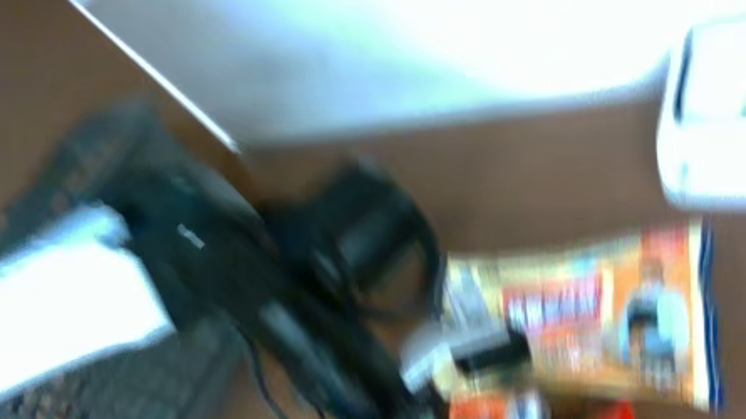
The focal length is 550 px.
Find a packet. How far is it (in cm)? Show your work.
Pixel: (606, 302)
Endpoints: (445, 315), (714, 315)
Apparent size = 714 − 445 = 269 px
Real size ≈ 21.0 cm
Depth = focal length × real size ÷ apparent size = 550 × 21.0 ÷ 269 = 42.9 cm
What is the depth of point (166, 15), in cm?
82.3
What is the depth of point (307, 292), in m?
0.316
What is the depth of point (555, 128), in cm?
59.3
